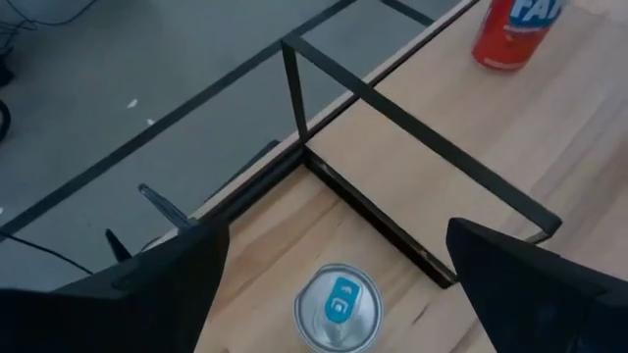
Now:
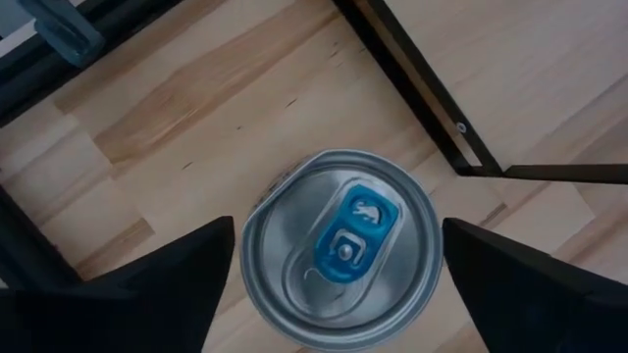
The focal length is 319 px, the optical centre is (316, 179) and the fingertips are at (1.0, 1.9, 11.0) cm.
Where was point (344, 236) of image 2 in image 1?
[337, 300]
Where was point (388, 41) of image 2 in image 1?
[370, 211]
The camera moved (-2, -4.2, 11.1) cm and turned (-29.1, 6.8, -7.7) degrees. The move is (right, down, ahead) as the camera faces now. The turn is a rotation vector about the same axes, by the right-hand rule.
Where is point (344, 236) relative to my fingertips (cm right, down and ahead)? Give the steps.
Same point in image 1: (337, 300)
Lens distortion: small
Corrected for the turn = (337, 300) rotated by (29.1, -6.8, 7.7) degrees = (293, 132)
Disparity in y = 132 − 236 = -104 px
Pixels from centre = 132 − 179 = -47 px
Depth = (focal length × move down − pixels from centre × move ahead) / disparity = (319 × (-4.2) − (-47) × 11.1) / (-104) = (-1339.8 − (-521.7)) / (-104) = -818.1 / (-104) = 7.9 cm
Right of the camera = (x − centre x) × depth / focal length = (344 − 316) × 7.9 / 319 = 0.7 cm
Down from the camera = (y − centre y) × depth / focal length = (236 − 179) × 7.9 / 319 = 1.4 cm
From the fingertips = (right, down, depth) − fingertips = (0.7, 1.4, 7.9) − (1.0, 1.9, 11.0) = (-0.3, -0.5, -3.1) cm
Between the fingers? maybe
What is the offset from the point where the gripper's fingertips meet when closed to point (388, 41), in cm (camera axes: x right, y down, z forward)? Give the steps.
Same point in image 1: (370, 211)
Lens distortion: small
Corrected for the turn = (370, 211) rotated by (29.1, -6.8, 7.7) degrees = (340, 47)
Disparity in x = 340 − 388 = -48 px
Pixels from centre = 340 − 316 = 24 px
Depth = (focal length × move right − pixels from centre × move ahead) / disparity = (319 × (-2) − 24 × 11.1) / (-48) = (-638 − 266.4) / (-48) = -904.4 / (-48) = 18.8 cm
Right of the camera = (x − centre x) × depth / focal length = (388 − 316) × 18.8 / 319 = 4.2 cm
Down from the camera = (y − centre y) × depth / focal length = (41 − 179) × 18.8 / 319 = -8.1 cm
From the fingertips = (right, down, depth) − fingertips = (4.2, -8.1, 18.8) − (1.0, 1.9, 11.0) = (3.2, -10.0, 7.8) cm
Between the fingers? no
